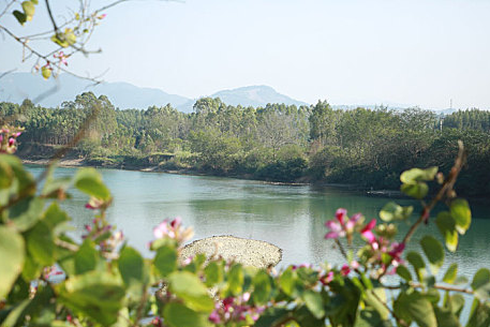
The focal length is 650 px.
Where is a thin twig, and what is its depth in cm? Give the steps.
Position in the image: (441, 191)
Edges: (405, 242), (463, 145)
Apparent span = sqrt((463 - 405)^2 + (242 - 145)^2) = 113 px
True span ≈ 28.0 cm
Distance from the camera = focal length * true span / apparent span = 650 * 28.0 / 113 = 161.1 cm
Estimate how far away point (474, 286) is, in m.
1.625
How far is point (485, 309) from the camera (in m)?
1.625
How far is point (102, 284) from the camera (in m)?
1.596
